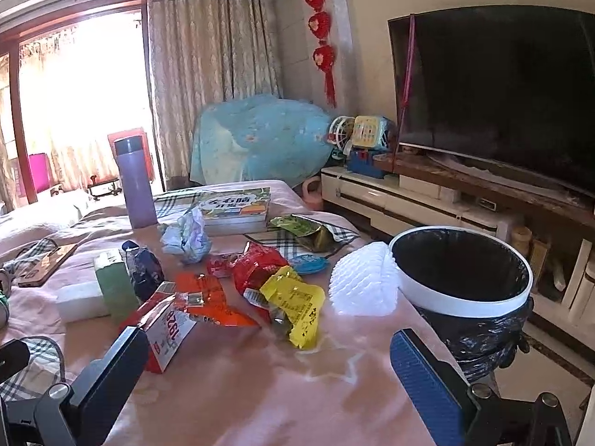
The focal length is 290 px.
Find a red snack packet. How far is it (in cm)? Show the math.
Pixel: (260, 261)
Endpoints: (248, 302), (266, 246)
Span in the image = √((266 − 248)² + (302 − 246)²) = 59 px
Real span ≈ 6.3 cm
Depth = focal length × real span ÷ span in the image = 290 × 6.3 ÷ 59 = 31.0 cm
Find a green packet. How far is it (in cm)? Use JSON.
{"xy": [309, 234], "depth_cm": 41.9}
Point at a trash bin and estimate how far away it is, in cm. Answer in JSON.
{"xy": [469, 283], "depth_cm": 37.1}
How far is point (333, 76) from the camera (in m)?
1.74
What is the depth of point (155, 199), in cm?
74.1
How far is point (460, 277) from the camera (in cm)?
38.0
